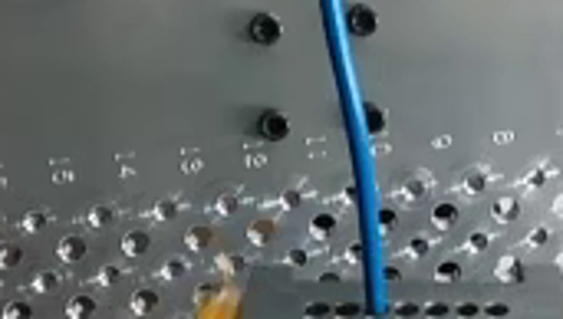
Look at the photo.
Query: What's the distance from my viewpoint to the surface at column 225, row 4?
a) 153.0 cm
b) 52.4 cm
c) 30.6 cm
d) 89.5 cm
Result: c
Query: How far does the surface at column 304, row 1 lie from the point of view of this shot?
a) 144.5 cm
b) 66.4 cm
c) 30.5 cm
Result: c
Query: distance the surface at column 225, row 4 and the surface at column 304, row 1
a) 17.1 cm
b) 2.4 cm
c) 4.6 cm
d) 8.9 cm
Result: b
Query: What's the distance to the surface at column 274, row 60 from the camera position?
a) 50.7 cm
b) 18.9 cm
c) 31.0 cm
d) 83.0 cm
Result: c
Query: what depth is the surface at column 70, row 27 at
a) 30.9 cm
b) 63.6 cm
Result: a
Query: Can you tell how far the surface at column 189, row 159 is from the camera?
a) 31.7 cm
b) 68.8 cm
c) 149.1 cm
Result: a
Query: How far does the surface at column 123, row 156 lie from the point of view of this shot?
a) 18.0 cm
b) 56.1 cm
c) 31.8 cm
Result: c
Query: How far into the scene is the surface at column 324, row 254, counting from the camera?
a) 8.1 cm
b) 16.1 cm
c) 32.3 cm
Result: c
